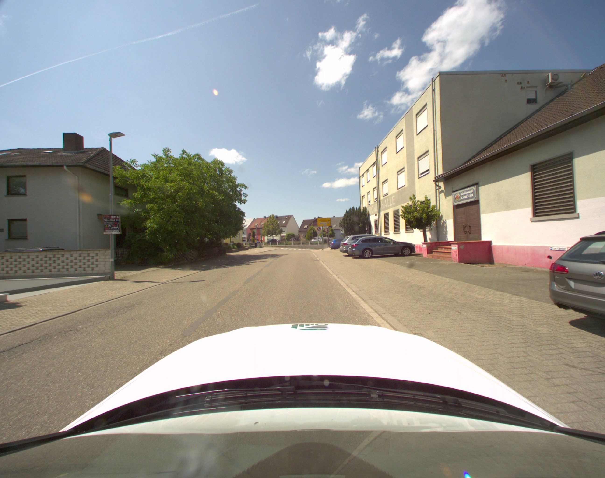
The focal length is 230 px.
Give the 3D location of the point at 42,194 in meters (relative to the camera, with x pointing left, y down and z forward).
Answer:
(16.81, -2.71, 14.40)

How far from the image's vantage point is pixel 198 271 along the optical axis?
42.8 feet

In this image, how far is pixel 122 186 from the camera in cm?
1793

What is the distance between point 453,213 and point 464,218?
3.05ft

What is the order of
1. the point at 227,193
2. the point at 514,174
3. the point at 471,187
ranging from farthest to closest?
the point at 227,193 → the point at 471,187 → the point at 514,174

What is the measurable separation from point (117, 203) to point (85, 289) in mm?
11997

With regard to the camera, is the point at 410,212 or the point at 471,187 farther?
the point at 410,212

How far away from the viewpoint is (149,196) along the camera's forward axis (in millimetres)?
14764

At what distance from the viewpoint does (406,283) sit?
709 centimetres

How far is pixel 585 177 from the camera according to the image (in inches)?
283

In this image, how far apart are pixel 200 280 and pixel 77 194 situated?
12.1 m

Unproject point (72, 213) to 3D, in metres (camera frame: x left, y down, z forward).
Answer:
(14.97, -1.52, 14.45)

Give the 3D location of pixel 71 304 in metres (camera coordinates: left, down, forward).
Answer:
(6.63, 1.85, 6.37)

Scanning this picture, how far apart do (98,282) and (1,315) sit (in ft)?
13.4

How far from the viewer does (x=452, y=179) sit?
13.4m

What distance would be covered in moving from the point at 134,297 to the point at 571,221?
14.4 m

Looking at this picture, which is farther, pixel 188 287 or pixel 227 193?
pixel 227 193

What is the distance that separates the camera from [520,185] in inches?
366

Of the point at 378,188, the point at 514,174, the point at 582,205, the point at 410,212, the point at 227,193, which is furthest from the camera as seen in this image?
the point at 378,188

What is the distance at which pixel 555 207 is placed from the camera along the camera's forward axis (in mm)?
8199

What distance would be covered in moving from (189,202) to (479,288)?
16.8m

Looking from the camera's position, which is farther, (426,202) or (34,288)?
(426,202)

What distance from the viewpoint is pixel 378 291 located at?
6224mm
